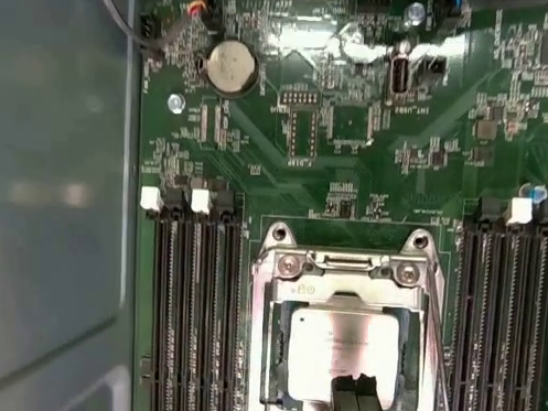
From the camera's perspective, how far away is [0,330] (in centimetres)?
11.2

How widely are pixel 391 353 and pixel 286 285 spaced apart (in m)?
0.05

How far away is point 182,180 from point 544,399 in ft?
0.54

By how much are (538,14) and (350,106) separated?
0.07 m

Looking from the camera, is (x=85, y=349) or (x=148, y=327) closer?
(x=85, y=349)

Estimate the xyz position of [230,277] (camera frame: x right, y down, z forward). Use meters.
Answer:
(-0.018, 0.030, 0.181)

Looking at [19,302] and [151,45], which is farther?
[151,45]

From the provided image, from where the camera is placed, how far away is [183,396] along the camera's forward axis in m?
0.18

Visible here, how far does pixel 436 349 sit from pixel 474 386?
0.02 metres

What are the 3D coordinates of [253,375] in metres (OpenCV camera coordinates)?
(-0.009, 0.072, 0.181)

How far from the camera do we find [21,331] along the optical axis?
12.0cm

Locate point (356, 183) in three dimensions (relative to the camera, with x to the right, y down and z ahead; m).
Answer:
(0.033, -0.009, 0.176)

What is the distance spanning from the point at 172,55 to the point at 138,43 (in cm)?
1.5

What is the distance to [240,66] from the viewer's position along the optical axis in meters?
0.17

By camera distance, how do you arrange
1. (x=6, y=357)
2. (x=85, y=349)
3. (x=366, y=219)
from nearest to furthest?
(x=6, y=357), (x=85, y=349), (x=366, y=219)

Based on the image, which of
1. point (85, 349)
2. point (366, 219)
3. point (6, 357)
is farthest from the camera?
point (366, 219)

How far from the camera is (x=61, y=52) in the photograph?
0.441ft

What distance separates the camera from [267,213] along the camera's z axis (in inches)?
7.10

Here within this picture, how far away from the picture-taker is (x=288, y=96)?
7.02 inches

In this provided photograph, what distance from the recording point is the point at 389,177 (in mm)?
174

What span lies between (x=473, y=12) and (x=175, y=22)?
0.12 metres

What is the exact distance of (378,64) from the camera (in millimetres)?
174

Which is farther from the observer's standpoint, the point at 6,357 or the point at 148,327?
the point at 148,327
